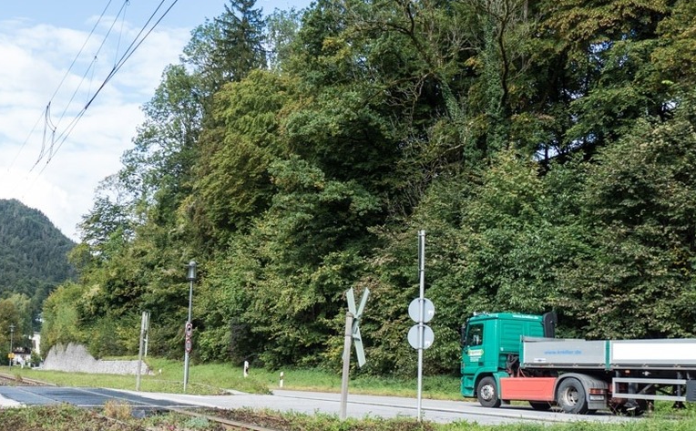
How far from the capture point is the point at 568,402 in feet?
64.5

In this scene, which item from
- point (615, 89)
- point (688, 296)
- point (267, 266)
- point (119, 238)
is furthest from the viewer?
point (119, 238)

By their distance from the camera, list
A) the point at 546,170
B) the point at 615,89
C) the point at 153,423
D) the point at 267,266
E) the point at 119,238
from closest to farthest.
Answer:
1. the point at 153,423
2. the point at 615,89
3. the point at 546,170
4. the point at 267,266
5. the point at 119,238

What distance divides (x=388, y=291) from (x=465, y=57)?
432 inches

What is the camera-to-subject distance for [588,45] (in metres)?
30.6

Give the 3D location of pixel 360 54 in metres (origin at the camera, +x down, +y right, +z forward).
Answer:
(-7.54, 0.52, 36.93)

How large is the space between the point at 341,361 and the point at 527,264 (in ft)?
41.1

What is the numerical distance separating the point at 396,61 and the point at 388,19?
2030mm

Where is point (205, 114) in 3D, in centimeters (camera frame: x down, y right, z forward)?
(-770, -1092, 5867)

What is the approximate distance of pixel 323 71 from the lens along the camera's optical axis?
38032 millimetres

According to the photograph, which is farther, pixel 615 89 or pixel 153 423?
pixel 615 89

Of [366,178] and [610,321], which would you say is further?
[366,178]

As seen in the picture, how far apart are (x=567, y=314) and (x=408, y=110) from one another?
1363 cm

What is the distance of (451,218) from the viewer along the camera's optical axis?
107ft

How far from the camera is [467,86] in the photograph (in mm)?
35154

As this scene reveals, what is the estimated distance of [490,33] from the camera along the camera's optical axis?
32605 mm

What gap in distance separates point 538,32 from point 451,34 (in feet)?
13.6

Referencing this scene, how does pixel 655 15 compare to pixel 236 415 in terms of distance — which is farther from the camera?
pixel 655 15

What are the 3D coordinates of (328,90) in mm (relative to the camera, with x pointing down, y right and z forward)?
(-5863, -970, 36851)

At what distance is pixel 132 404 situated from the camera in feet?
53.2

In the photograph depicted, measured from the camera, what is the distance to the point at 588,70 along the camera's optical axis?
31290 mm

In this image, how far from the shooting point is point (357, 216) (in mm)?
37409

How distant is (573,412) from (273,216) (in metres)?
26.2
